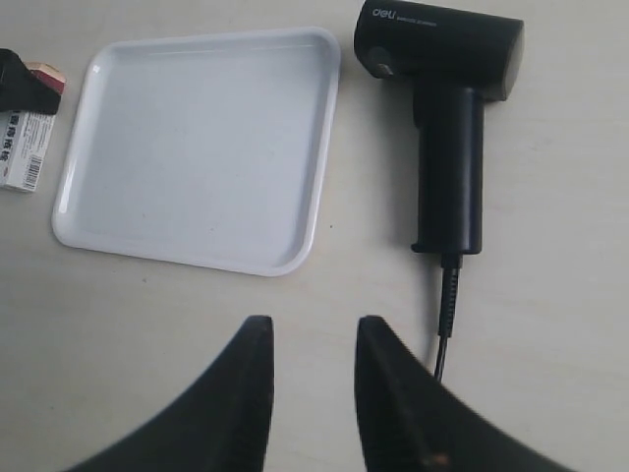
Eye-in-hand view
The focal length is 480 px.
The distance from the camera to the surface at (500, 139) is 0.319 meters.
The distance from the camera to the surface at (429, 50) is 0.282 meters.
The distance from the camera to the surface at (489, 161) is 0.319 meters.
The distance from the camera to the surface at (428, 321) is 0.310 meters.
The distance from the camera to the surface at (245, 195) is 0.384 meters.
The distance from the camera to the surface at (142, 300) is 0.400 meters.
